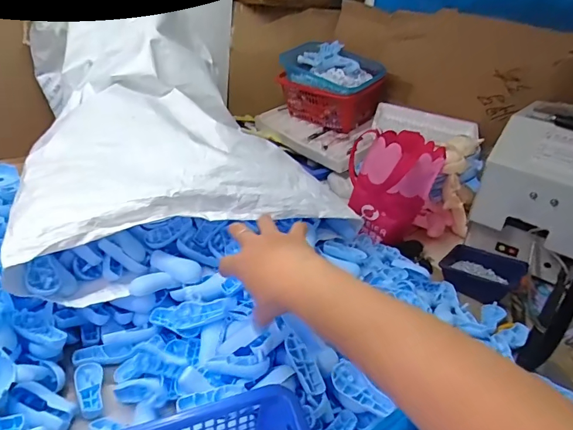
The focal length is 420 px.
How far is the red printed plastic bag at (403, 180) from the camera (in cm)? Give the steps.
Edges: (391, 130), (391, 244)
True size ≈ 22.0 cm
Size in pixels = 244 - 130 = 114 px
Distance from the camera = focal length * true size / size in pixels = 420 * 22.0 / 114 = 81.1 cm
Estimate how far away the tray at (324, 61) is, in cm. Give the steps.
Edges: (283, 52), (379, 79)
True size ≈ 27.3 cm
Size in pixels = sqrt((379 - 283)^2 + (79 - 52)^2) = 100 px
Distance from the camera = focal length * true size / size in pixels = 420 * 27.3 / 100 = 114.7 cm
